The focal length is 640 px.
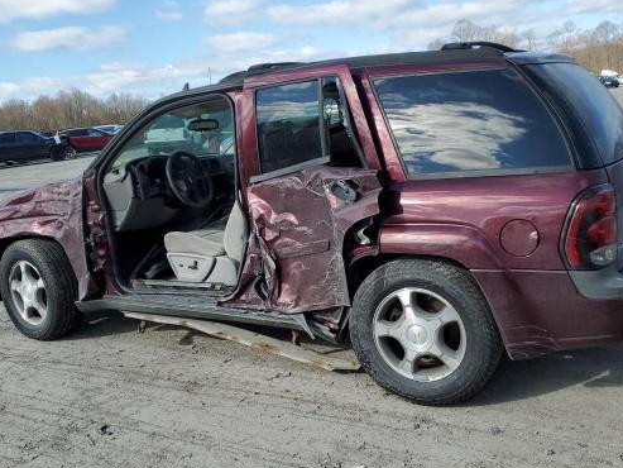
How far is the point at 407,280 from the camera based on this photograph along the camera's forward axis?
332cm

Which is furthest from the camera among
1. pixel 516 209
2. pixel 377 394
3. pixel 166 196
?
pixel 166 196

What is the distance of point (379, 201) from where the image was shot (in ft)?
11.1

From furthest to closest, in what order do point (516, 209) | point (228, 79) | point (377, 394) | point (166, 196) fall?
point (166, 196) > point (228, 79) > point (377, 394) > point (516, 209)

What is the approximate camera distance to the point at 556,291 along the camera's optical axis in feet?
10.0

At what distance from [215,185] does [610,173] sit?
3208 mm

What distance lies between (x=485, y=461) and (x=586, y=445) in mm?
491

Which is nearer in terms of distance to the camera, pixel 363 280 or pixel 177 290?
pixel 363 280

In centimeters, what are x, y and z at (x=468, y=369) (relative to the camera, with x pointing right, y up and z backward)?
(80, -69, -326)

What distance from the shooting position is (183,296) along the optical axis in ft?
14.6

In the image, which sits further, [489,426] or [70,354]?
[70,354]

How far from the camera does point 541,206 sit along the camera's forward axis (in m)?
3.01

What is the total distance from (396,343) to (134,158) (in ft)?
8.16

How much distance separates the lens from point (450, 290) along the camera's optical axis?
10.6 feet

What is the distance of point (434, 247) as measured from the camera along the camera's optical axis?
3235mm

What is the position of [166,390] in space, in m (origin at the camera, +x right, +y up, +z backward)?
(-0.88, -0.95, -3.91)

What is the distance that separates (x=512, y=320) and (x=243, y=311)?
5.46 feet

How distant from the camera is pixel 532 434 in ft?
10.1

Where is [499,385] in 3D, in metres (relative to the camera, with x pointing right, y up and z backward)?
(1.06, -0.85, -3.59)

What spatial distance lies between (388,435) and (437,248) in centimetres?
96

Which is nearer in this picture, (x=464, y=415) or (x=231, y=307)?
(x=464, y=415)

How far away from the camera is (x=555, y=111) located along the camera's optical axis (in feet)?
10.3

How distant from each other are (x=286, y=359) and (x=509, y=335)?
1.58 meters
